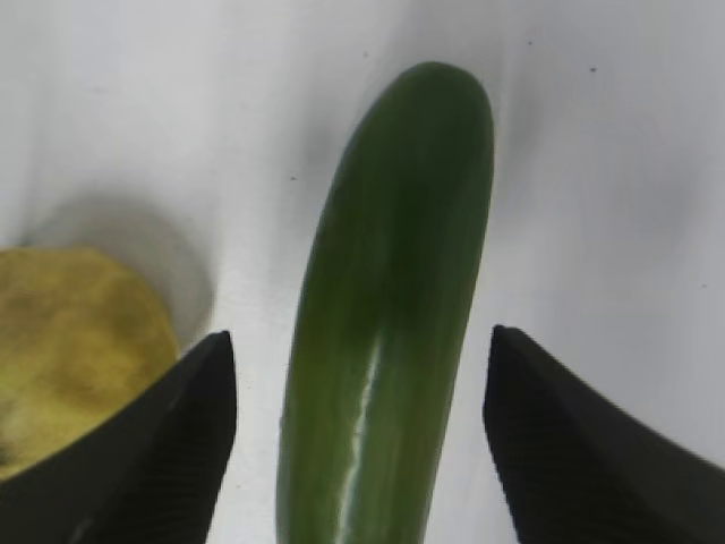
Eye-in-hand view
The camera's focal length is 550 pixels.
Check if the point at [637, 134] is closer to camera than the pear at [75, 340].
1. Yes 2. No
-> 2. No
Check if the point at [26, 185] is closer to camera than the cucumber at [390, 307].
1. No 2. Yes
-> 1. No
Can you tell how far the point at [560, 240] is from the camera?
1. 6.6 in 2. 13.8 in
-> 1. 6.6 in
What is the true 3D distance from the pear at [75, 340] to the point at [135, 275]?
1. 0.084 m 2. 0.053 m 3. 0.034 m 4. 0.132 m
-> 3. 0.034 m
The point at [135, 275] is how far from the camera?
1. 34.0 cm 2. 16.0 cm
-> 2. 16.0 cm
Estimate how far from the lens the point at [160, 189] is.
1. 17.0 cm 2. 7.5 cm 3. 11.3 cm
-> 1. 17.0 cm
